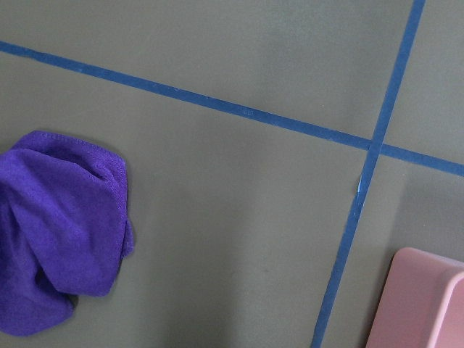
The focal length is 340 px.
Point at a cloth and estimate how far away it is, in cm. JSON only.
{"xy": [59, 225], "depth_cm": 30.4}
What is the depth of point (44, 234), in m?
0.303
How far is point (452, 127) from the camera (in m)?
0.299
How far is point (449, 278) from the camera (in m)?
0.208
